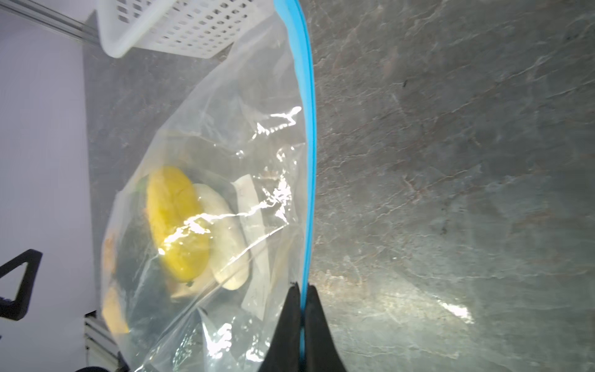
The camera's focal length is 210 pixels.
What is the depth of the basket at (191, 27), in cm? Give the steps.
Actual size ~ 15.1 cm
Opposite edges: (99, 29), (246, 29)
Size in pixels = 246 - 99 = 147 px
Distance from the camera = focal length * actual size / size in pixels = 210 * 15.1 / 147 = 21.6 cm
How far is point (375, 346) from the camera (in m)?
0.188
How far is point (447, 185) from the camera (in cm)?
16.0
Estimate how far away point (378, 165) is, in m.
0.184
